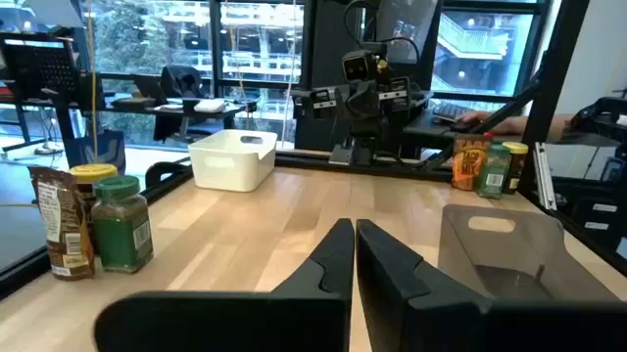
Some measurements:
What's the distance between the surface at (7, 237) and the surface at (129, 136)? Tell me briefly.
About 1.60 m.

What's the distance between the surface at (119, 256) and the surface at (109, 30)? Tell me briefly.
About 3.87 m.

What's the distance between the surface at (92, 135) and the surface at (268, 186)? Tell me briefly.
About 2.52 m.

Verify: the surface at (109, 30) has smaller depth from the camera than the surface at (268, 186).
No.

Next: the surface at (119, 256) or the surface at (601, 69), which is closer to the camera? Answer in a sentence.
It looks like the surface at (119, 256) is nearer.

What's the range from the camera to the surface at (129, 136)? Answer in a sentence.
Its depth is about 3.35 m.

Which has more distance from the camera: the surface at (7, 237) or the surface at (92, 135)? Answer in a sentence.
I'd go with the surface at (92, 135).

